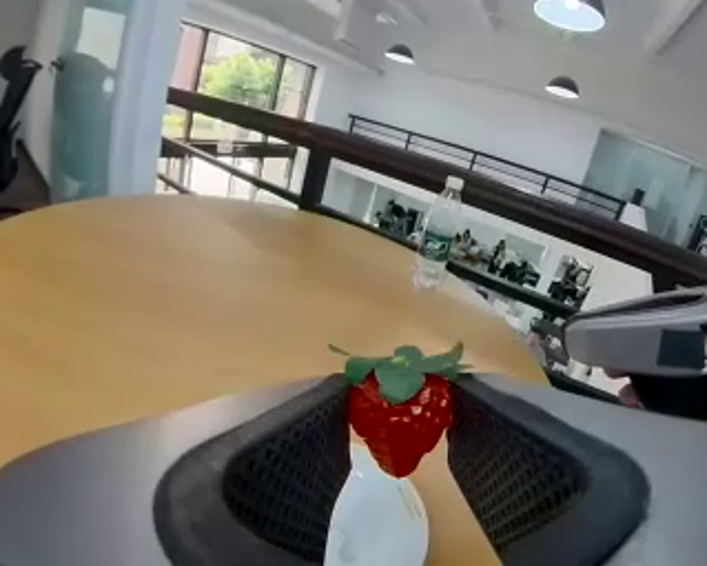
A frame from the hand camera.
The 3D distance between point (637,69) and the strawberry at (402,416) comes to 21.5 ft.
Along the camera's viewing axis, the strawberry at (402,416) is 0.4 ft out.
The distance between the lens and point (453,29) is 15.2 ft.
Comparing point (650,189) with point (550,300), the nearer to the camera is point (550,300).
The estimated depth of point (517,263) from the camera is 16.6 ft.
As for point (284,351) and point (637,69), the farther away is point (637,69).
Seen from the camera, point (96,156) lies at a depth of 3.7 ft.
